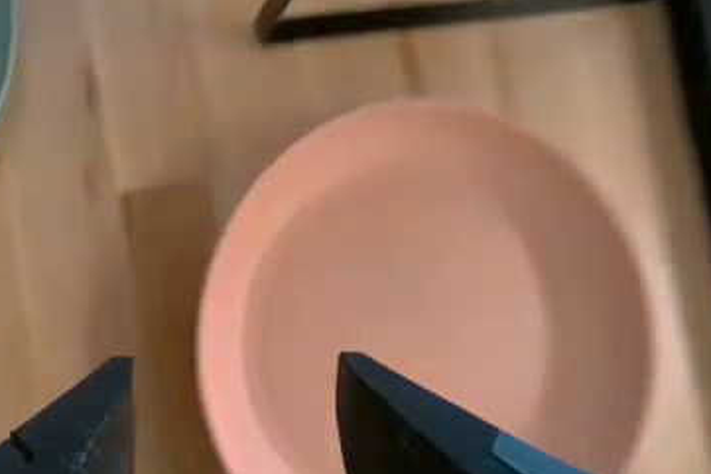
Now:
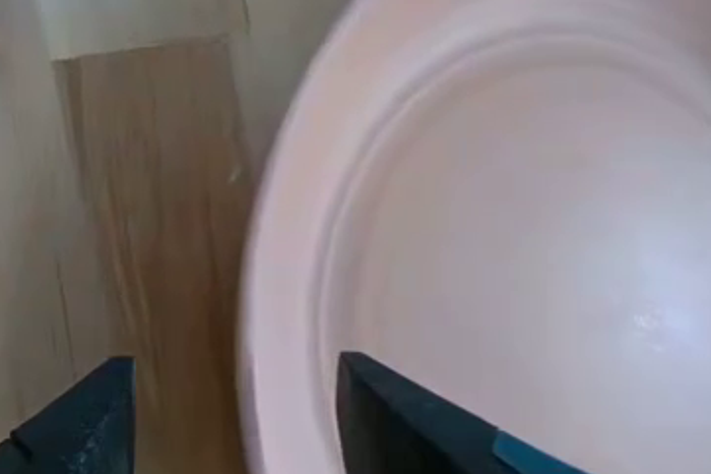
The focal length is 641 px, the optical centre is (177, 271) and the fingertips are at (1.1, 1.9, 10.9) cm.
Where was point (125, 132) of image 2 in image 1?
[153, 234]
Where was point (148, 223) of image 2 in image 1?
[161, 281]
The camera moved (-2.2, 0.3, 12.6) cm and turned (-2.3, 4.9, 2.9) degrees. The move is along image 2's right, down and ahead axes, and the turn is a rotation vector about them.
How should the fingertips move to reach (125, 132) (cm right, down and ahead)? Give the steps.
Same point in image 1: (153, 234)
Lens distortion: small
Without the rotation = (153, 234) rotated by (2.3, -4.9, -2.9) degrees = (95, 210)
Disparity in y = 210 − 132 = 78 px
Pixels from centre = 210 − 271 = -61 px
Depth = (focal length × move down − pixels from centre × move ahead) ÷ disparity = (641 × 0.3 − (-61) × 12.6) ÷ 78 = (192.3 − (-768.6)) ÷ 78 = 960.9 ÷ 78 = 12.3 cm
Right of the camera = (x − centre x) × depth ÷ focal length = (125 − 177) × 12.3 ÷ 641 = -1.0 cm
Down from the camera = (y − centre y) × depth ÷ focal length = (132 − 271) × 12.3 ÷ 641 = -2.7 cm
From the fingertips = (right, down, depth) − fingertips = (-1.0, -2.7, 12.3) − (1.1, 1.9, 10.9) = (-2.1, -4.6, 1.4) cm
Would the fingertips close on that exact spot? no
